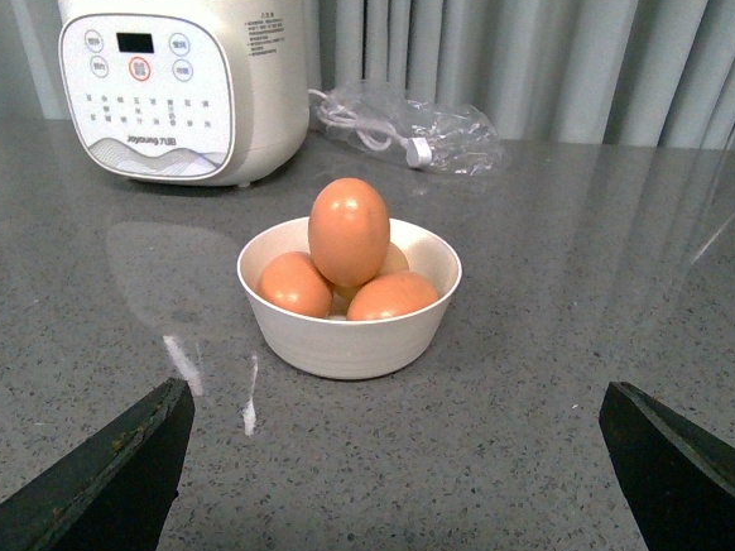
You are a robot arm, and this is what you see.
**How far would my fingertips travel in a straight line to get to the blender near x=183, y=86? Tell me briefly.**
Close to 37.6 centimeters.

